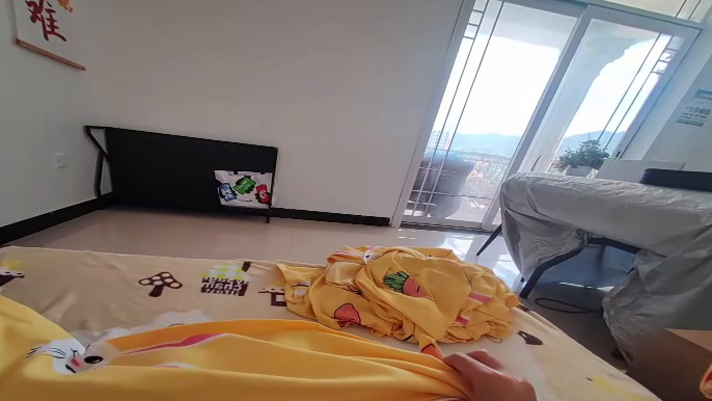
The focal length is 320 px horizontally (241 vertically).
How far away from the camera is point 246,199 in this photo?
7.653 ft

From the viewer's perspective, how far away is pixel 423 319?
551 millimetres

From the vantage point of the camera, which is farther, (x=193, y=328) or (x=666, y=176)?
(x=666, y=176)

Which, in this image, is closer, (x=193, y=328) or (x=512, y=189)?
(x=193, y=328)

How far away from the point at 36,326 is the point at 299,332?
0.920 feet

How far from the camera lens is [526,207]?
1.528 meters

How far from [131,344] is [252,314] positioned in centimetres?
28.3

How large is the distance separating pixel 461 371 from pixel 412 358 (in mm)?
43

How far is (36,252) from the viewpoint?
68.5 cm

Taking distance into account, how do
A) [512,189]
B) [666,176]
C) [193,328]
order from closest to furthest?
[193,328], [666,176], [512,189]

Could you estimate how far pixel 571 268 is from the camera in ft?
6.650

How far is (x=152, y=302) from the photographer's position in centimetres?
56.2

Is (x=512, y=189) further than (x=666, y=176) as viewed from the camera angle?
Yes

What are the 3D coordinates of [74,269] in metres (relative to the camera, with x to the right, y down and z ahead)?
(-0.636, 0.200, 0.643)

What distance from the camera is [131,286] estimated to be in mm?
607

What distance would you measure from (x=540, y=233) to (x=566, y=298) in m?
0.617

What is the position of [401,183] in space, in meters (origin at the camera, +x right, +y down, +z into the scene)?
(0.352, -0.162, 2.718)

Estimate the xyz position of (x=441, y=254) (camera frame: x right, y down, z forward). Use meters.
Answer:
(0.229, 0.199, 0.887)

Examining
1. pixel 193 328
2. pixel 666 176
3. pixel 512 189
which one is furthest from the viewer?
pixel 512 189

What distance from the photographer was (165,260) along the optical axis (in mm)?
774

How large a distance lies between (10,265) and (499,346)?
40.96 inches

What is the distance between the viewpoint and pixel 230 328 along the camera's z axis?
328 mm

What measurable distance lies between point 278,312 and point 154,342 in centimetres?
29.9
